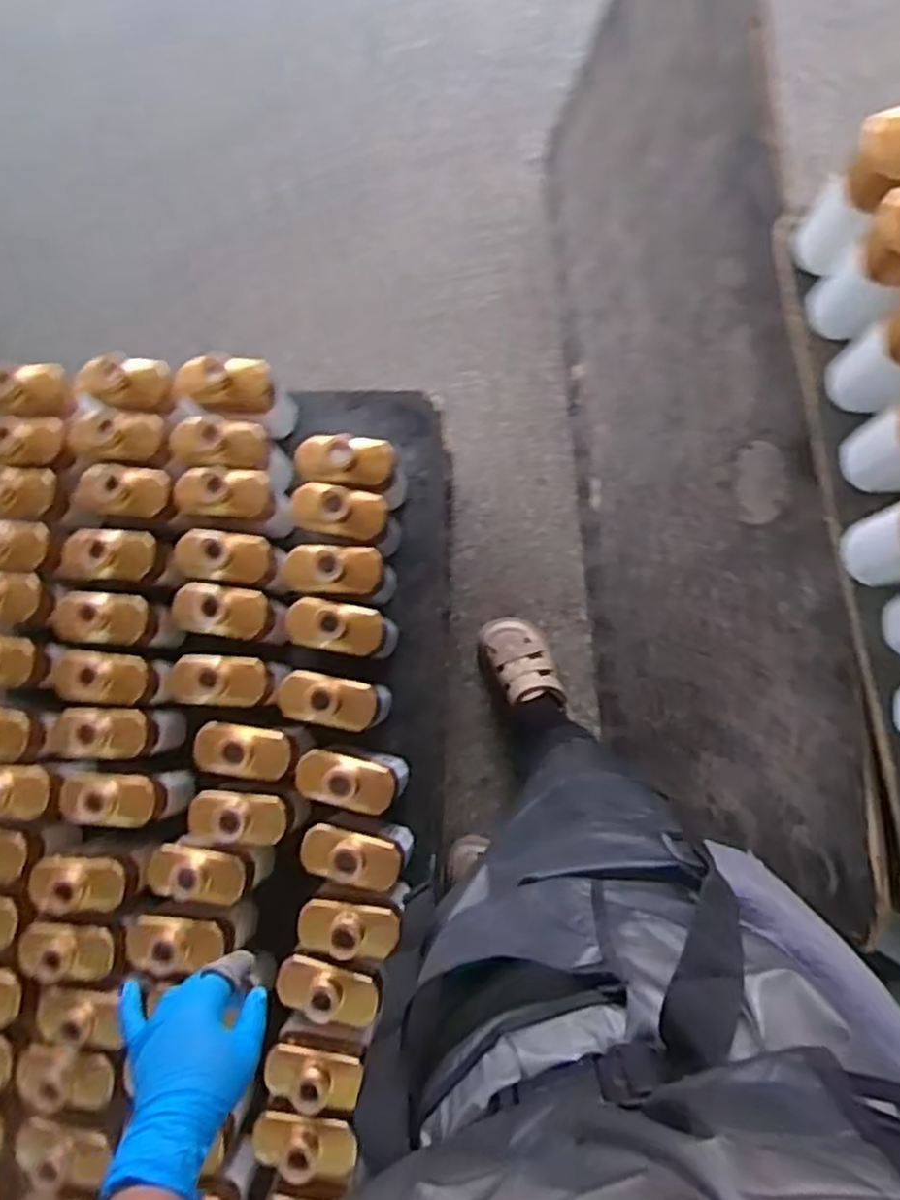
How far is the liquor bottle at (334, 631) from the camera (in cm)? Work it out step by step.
Edges: (285, 618), (397, 639)
Physical span ≈ 14.0 cm
Span in pixels = √((397 - 285)² + (639 - 618)²) = 114 px
Focal length ≈ 770 px
Distance = focal length · physical span / span in pixels = 770 · 14.0 / 114 = 94.6 cm
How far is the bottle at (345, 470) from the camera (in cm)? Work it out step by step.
Edges: (293, 455), (405, 483)
Physical span ≈ 14.5 cm
Span in pixels = √((405 - 293)² + (483 - 455)²) = 115 px
Distance = focal length · physical span / span in pixels = 770 · 14.5 / 115 = 97.1 cm
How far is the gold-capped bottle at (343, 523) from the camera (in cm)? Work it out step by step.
Edges: (289, 509), (397, 527)
Physical span ≈ 13.5 cm
Span in pixels = √((397 - 289)² + (527 - 509)²) = 109 px
Distance = focal length · physical span / span in pixels = 770 · 13.5 / 109 = 95.4 cm
